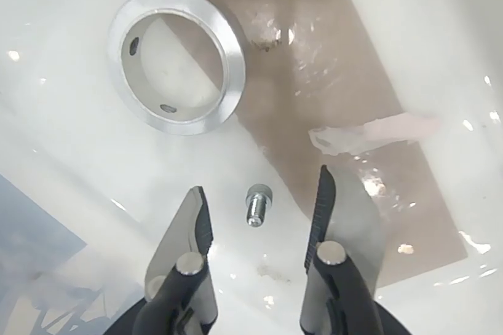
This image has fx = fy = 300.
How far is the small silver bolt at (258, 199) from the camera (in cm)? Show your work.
Real size ≈ 2.1 cm
Edge pixels: (251, 226), (263, 184)
Size in pixels = sqrt((263 - 251)^2 + (226 - 184)^2) = 44 px
Depth = focal length * real size / size in pixels = 300 * 2.1 / 44 = 14.3 cm
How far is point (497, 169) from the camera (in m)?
0.13
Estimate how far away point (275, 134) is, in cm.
13.0
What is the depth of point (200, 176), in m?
0.14
